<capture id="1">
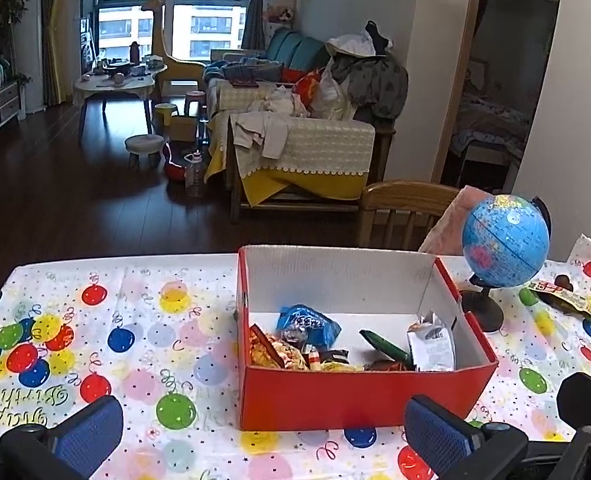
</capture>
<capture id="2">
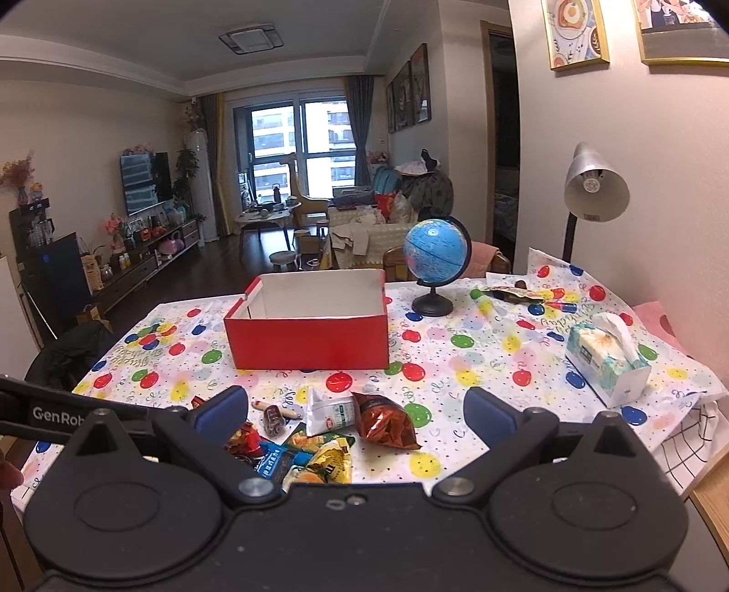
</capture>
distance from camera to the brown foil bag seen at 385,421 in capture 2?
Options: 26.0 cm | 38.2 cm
38.2 cm
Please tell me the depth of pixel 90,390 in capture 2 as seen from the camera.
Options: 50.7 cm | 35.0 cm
50.7 cm
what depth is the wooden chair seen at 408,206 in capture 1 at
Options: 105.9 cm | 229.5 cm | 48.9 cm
105.9 cm
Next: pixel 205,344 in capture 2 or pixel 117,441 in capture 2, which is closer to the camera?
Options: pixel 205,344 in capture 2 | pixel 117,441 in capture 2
pixel 117,441 in capture 2
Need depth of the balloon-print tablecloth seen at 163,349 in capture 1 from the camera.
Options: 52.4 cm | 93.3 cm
52.4 cm
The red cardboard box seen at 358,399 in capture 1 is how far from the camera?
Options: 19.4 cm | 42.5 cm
42.5 cm
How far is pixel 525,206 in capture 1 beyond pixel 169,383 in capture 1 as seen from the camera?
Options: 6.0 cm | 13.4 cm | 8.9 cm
8.9 cm
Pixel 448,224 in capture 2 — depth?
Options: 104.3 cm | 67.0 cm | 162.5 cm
67.0 cm
